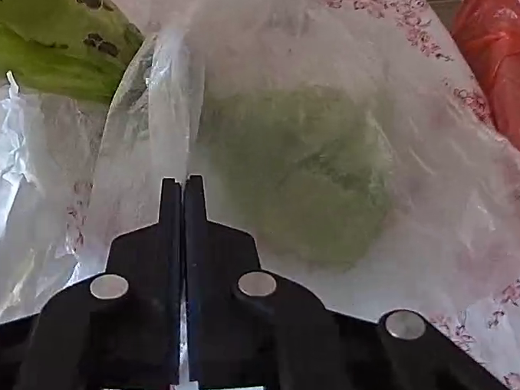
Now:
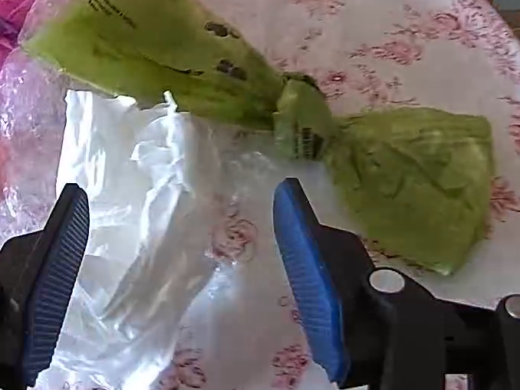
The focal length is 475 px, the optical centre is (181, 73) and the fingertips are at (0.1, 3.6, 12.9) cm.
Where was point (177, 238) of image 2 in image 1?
[21, 234]
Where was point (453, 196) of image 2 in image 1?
[351, 183]
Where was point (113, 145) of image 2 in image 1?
out of view
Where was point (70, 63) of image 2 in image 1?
out of view
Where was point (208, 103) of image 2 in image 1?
[74, 81]
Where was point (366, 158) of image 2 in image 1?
[253, 141]
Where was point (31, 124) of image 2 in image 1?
out of view
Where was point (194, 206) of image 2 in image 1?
[40, 198]
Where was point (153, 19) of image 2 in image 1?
out of view
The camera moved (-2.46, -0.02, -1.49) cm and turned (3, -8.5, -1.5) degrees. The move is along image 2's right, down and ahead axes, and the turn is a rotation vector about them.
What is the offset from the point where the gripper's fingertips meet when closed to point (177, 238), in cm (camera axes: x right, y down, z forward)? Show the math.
Same point in image 1: (21, 234)
Lens distortion: too large to triangulate
Estimated depth ≈ 13.1 cm
Right of the camera ≈ -0.1 cm
Down from the camera ≈ 4.8 cm
Offset = (right, down, depth) − fingertips = (-0.1, 4.8, 13.1) − (0.1, 3.6, 12.9) = (-0.2, 1.2, 0.2) cm
Between the fingers? maybe
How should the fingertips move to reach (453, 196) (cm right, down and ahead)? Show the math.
Same point in image 1: (351, 183)
Lens distortion: too large to triangulate
Estimated depth ≈ 15.0 cm
Right of the camera ≈ 10.0 cm
Down from the camera ≈ 4.5 cm
Offset = (right, down, depth) − fingertips = (10.0, 4.5, 15.0) − (0.1, 3.6, 12.9) = (9.9, 0.9, 2.1) cm
Between the fingers? no
